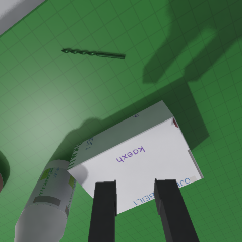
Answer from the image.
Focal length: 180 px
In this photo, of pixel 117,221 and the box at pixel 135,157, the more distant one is pixel 117,221.
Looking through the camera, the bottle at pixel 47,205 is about 17.1 cm away.
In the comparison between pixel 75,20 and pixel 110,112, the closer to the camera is pixel 75,20.
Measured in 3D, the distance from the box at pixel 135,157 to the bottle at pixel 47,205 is 9.5 cm.
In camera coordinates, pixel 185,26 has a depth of 17.0 cm.
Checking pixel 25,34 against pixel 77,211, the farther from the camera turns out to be pixel 77,211.
